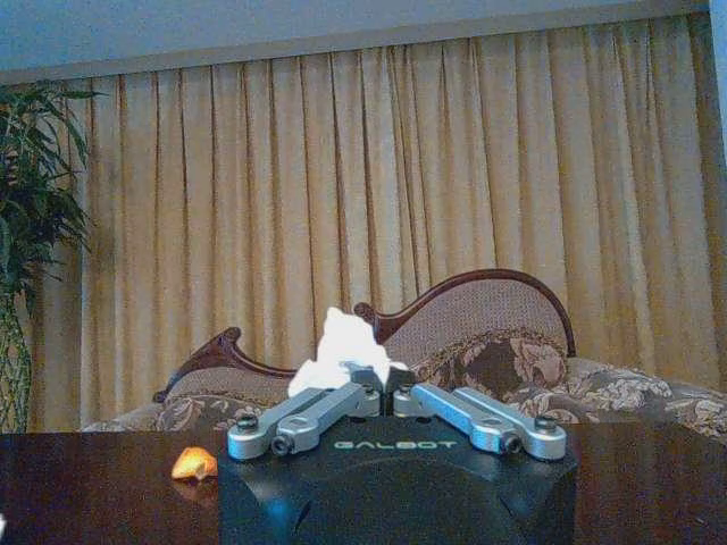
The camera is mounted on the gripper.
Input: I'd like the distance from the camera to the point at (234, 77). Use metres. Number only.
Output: 2.49
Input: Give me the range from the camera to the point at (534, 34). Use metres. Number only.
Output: 2.36
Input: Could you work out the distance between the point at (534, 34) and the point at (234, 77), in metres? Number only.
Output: 1.66
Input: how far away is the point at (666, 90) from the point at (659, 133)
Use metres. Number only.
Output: 0.23
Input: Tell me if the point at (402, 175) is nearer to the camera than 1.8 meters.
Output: No
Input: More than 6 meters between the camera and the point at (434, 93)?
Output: No
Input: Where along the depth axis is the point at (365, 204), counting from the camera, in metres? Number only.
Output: 2.34
